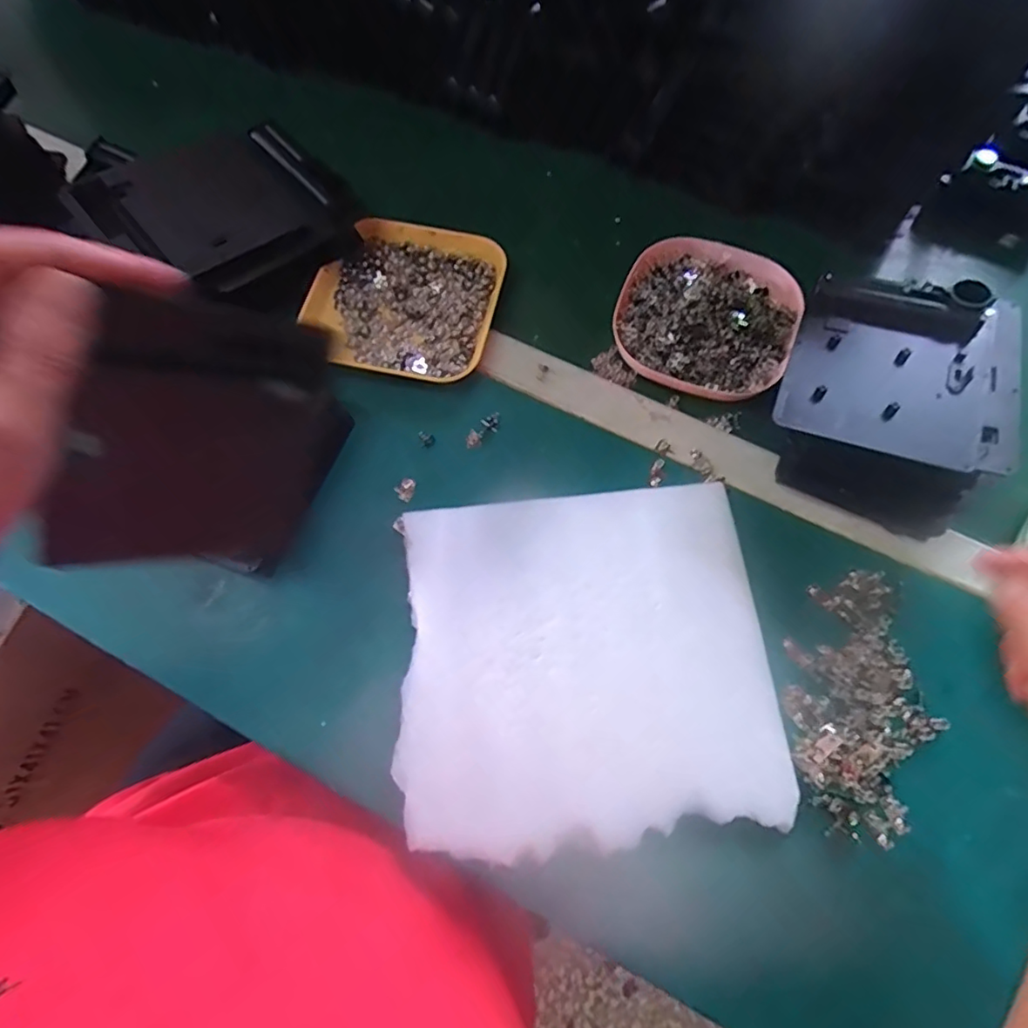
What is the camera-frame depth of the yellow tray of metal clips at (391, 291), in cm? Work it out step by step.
Edge pixels: (312, 283), (492, 320)
Actual size parallel to the image plane ≈ 14.8 cm
Size in the image = √((492 - 312)² + (320 - 283)²) = 184 px
Focal length ≈ 580 px
Distance from the camera = focal length · actual size / size in the image = 580 · 14.8 / 184 = 46.7 cm
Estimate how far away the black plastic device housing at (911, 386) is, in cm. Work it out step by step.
Edge pixels: (779, 385), (1021, 383)
Actual size parallel to the image plane ≈ 15.1 cm
Size in the image = √((1021 - 779)² + (385 - 383)²) = 242 px
Distance from the camera = focal length · actual size / size in the image = 580 · 15.1 / 242 = 36.2 cm
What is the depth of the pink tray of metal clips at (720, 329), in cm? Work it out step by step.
Edge pixels: (619, 291), (793, 345)
Actual size parallel to the image plane ≈ 14.3 cm
Size in the image = √((793 - 619)² + (345 - 291)²) = 182 px
Distance from the camera = focal length · actual size / size in the image = 580 · 14.3 / 182 = 45.6 cm
